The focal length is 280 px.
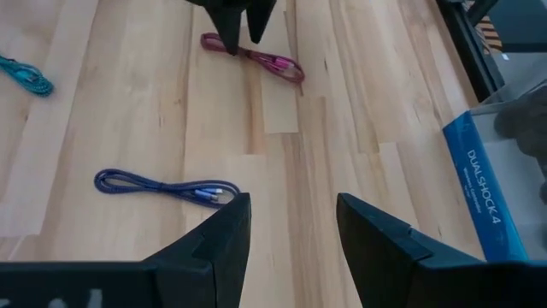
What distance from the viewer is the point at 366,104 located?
358 millimetres

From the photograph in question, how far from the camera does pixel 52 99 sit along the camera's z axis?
13.11 inches

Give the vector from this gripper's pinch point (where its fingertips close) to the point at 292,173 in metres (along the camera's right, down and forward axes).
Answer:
(0.013, 0.001, 0.206)

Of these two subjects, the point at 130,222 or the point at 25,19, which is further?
the point at 25,19

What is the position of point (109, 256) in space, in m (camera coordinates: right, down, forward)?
(-0.160, 0.098, 0.270)

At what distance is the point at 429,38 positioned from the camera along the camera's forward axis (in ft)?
1.35

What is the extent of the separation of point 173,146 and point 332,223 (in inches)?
7.80

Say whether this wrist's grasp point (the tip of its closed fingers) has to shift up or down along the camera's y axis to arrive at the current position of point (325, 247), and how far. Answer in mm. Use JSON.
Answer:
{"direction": "down", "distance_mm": 76}

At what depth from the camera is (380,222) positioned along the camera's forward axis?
78mm

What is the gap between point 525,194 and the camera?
25.8cm

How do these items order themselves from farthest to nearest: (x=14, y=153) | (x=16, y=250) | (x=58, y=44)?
(x=58, y=44), (x=14, y=153), (x=16, y=250)

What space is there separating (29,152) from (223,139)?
215 mm

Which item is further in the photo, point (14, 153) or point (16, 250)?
point (14, 153)

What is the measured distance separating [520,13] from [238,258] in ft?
8.14

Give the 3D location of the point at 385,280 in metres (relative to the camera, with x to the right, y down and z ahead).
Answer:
(0.029, 0.032, 0.072)

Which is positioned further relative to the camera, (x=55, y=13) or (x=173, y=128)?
(x=55, y=13)

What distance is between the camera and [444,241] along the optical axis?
296mm

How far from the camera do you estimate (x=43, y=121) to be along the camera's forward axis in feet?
1.05

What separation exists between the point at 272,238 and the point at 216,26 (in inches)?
9.25

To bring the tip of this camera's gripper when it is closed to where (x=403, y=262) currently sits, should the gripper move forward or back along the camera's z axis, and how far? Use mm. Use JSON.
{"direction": "back", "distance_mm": 46}

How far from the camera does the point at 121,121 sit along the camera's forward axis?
32.8cm

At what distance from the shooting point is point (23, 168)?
0.977 ft

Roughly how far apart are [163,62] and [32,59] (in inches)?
6.58

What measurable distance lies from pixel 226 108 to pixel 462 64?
1.127 ft

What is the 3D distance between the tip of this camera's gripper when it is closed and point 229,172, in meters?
0.21

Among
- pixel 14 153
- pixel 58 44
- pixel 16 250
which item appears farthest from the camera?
pixel 58 44

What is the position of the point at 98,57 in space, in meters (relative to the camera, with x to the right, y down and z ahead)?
(-0.229, -0.130, 0.362)
